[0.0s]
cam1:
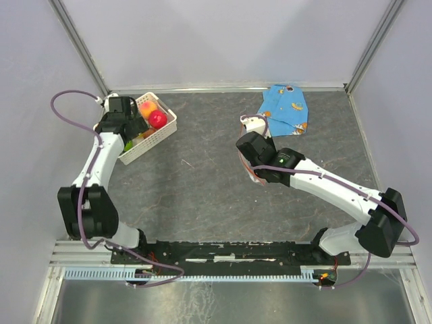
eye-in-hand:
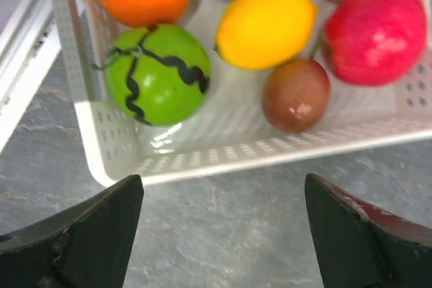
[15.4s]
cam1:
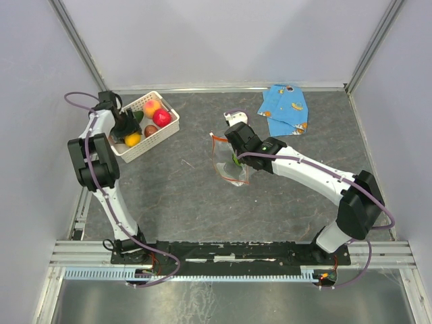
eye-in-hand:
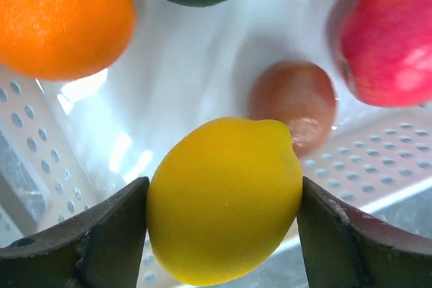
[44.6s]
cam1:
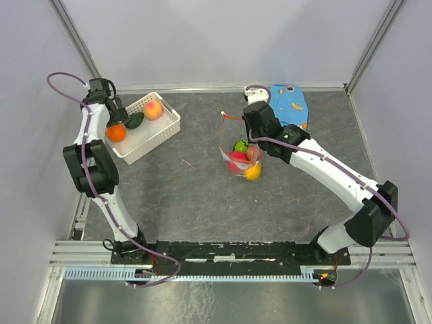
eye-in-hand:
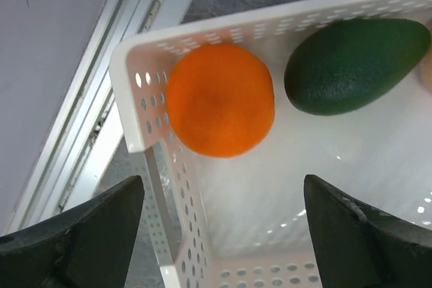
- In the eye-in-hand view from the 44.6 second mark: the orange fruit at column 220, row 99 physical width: 72 mm
